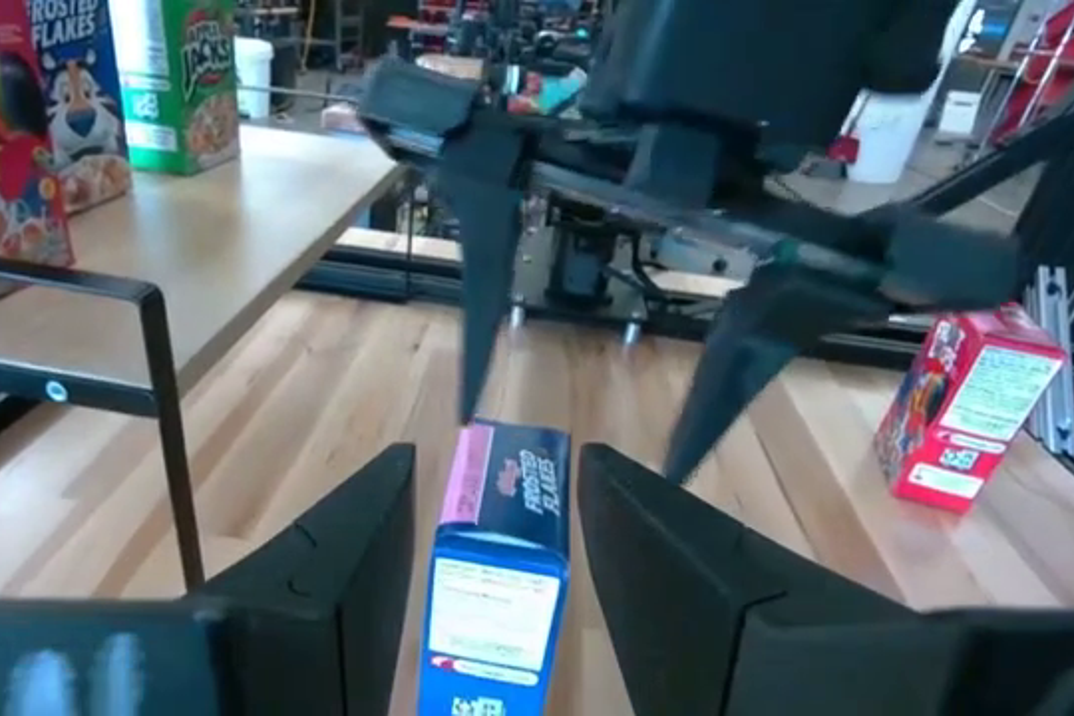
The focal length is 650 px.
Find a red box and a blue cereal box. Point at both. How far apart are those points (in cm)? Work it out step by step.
Red box: pixel (989, 358), depth ≈ 36.9 cm
Blue cereal box: pixel (498, 557), depth ≈ 18.5 cm
Offset across the image ≈ 30.5 cm
Depth offset = 36.9 - 18.5 = 18.4 cm
Straight-line distance = sqrt(offset across the image^2 + depth offset^2) = sqrt(30.5^2 + 18.4^2) = 35.6 cm
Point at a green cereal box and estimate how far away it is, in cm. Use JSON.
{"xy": [176, 32], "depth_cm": 37.1}
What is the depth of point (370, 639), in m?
0.07
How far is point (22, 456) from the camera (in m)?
0.39
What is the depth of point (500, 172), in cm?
18.9
